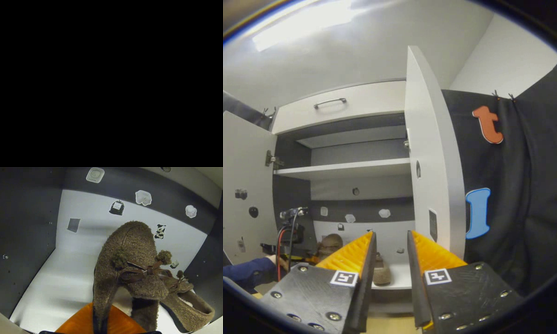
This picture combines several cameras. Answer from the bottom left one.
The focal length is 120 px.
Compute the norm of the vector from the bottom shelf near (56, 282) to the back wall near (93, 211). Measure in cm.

22 cm

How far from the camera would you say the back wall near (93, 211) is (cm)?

29 cm

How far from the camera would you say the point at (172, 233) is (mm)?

329 mm

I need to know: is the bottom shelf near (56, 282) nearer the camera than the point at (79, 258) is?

yes

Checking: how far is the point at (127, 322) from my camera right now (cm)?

9 cm

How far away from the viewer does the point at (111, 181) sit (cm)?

25 cm

